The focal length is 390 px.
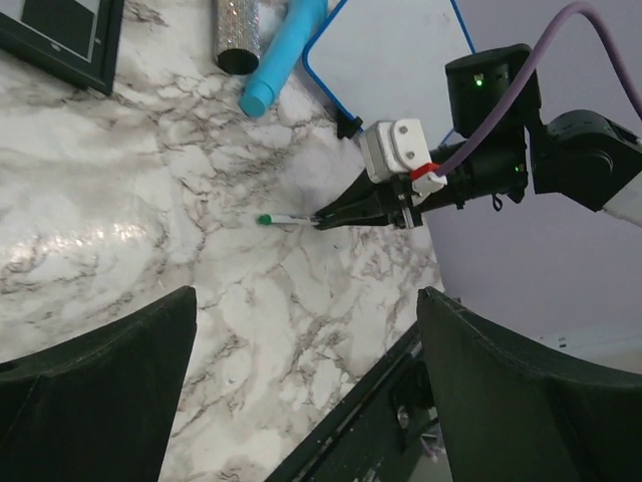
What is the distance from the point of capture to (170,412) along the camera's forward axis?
0.404 ft

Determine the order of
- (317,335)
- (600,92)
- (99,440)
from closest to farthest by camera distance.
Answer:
(99,440) < (317,335) < (600,92)

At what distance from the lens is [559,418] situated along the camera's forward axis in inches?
2.38

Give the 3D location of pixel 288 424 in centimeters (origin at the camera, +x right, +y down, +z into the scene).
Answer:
(-3.1, 15.8, 34.7)

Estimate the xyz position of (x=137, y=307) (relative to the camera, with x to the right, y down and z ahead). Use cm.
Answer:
(-12.0, 4.0, 25.2)

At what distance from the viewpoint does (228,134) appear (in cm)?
35.5

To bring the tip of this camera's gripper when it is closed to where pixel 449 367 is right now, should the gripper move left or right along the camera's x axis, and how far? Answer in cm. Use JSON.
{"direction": "right", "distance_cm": 4.2}

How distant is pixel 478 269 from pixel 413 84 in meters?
0.426

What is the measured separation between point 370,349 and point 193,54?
0.379m

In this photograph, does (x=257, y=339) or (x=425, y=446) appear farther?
(x=425, y=446)

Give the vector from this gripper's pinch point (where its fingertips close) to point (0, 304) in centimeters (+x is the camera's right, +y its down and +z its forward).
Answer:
(-15.4, 1.0, 4.4)

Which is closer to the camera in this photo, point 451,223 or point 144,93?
point 144,93

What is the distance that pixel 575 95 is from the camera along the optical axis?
2.225ft

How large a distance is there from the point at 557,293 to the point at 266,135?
642 mm

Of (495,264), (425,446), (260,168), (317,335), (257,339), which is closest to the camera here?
(257,339)

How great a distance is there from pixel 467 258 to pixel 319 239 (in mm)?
486

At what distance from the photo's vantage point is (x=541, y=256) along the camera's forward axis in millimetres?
747

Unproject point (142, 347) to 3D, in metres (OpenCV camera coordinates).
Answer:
(-0.049, 0.027, 0.105)

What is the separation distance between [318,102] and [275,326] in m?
0.302

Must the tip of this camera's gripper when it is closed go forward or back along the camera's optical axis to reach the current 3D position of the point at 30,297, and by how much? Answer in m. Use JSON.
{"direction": "forward", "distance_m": 0.055}

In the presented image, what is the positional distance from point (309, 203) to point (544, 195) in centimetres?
51.5

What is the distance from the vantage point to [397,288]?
0.607 metres

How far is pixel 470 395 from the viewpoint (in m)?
0.097

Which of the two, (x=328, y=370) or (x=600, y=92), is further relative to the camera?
(x=600, y=92)

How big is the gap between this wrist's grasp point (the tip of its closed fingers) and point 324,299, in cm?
28.6

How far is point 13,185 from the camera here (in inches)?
8.15

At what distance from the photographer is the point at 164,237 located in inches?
10.95
